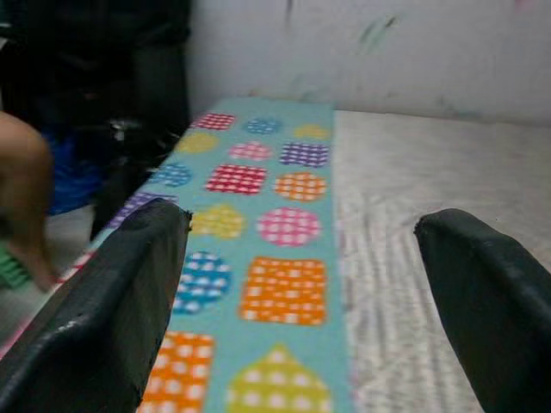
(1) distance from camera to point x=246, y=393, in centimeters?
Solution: 44 cm
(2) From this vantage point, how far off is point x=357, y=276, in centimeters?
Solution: 61 cm
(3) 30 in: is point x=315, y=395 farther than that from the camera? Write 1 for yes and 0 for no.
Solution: 0
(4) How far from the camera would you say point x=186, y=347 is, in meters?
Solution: 0.49 m
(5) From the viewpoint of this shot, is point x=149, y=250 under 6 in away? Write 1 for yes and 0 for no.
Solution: 1
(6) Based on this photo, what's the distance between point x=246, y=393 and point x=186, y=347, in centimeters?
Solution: 11 cm
